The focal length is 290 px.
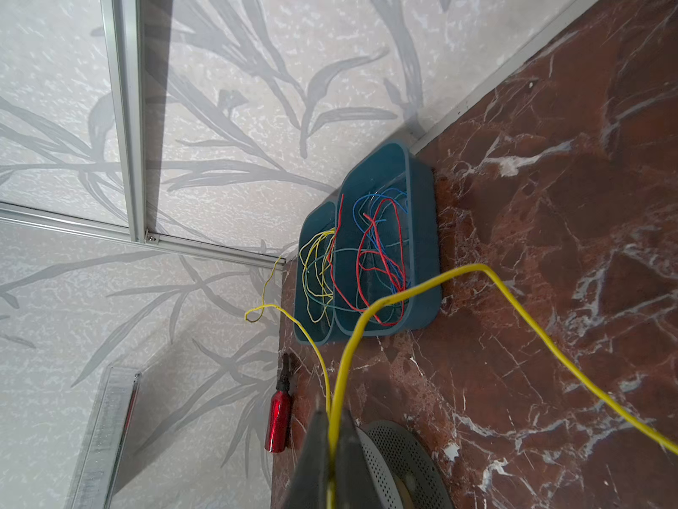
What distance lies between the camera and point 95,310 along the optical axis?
65.3cm

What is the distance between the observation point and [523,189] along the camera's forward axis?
0.300 meters

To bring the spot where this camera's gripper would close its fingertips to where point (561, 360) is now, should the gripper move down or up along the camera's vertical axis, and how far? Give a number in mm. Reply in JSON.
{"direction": "down", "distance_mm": 29}

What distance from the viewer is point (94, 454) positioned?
56.4 cm

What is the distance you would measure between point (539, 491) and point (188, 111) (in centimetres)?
57.6

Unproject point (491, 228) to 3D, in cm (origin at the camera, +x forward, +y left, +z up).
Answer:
(32.1, -16.6, 2.6)

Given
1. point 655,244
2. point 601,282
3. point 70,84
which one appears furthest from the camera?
point 70,84

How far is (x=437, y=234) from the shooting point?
0.382m

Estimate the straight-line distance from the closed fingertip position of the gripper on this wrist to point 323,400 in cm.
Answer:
50.5

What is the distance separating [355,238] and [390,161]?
124 millimetres

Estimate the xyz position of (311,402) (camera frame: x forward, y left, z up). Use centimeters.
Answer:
(58.9, 5.9, -28.7)

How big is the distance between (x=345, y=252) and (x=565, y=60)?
1.064 feet

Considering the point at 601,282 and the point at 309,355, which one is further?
the point at 309,355

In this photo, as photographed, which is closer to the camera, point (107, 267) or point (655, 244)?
point (655, 244)

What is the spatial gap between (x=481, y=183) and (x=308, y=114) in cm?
26.0

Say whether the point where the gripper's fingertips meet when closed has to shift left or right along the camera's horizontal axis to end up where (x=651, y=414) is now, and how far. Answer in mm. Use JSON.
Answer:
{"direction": "right", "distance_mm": 216}

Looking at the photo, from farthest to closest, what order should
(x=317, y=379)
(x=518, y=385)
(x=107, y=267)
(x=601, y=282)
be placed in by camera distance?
(x=107, y=267), (x=317, y=379), (x=518, y=385), (x=601, y=282)

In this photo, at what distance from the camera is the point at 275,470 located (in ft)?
2.221

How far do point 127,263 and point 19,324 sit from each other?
0.738ft

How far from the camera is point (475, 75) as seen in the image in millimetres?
379

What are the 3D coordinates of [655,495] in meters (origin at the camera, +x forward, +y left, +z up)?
(0.194, -0.206, -0.146)

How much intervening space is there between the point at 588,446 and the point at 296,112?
467mm

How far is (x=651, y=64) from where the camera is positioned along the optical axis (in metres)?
0.234

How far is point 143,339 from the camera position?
68.7 cm

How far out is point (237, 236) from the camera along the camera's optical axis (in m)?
0.778

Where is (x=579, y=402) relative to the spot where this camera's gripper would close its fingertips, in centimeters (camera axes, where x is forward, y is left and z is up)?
(14.0, -19.4, -5.8)
